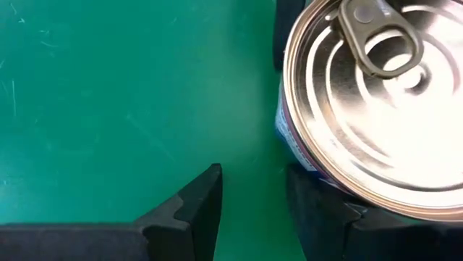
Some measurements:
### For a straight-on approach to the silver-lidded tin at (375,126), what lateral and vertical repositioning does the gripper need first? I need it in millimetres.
38 mm to the right, 31 mm up

